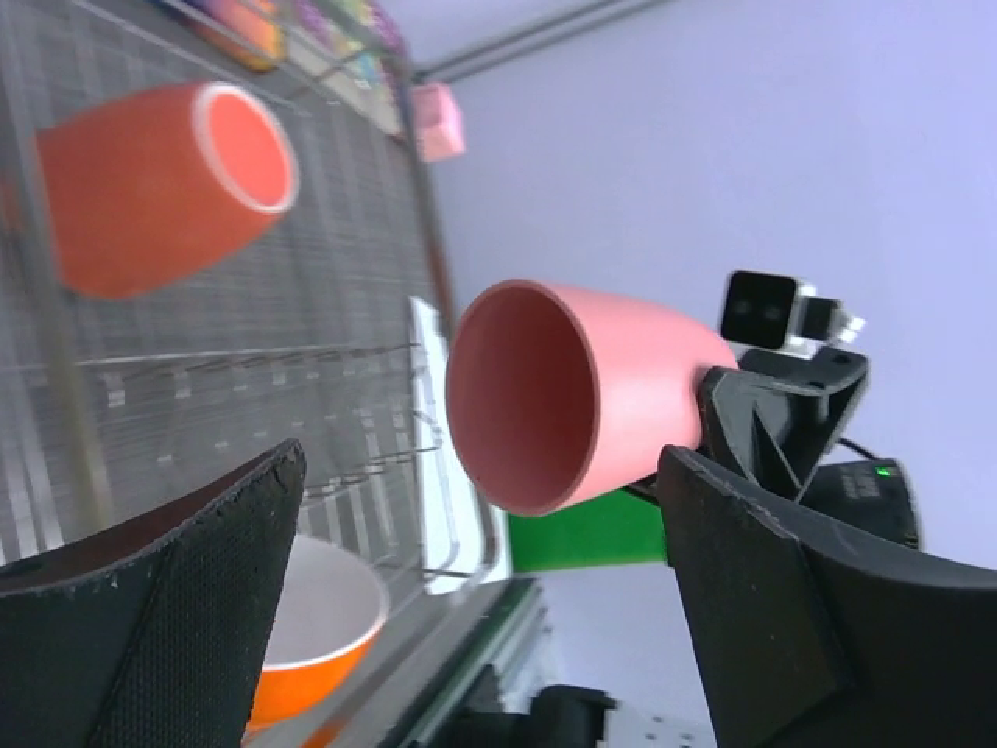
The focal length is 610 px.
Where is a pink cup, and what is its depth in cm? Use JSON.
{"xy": [572, 382], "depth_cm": 25.2}
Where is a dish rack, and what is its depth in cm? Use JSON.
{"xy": [133, 401], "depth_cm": 33.0}
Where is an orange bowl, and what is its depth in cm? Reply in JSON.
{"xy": [334, 606], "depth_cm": 29.8}
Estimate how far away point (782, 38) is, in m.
0.713
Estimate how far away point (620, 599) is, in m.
0.839
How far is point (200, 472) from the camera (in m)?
0.363
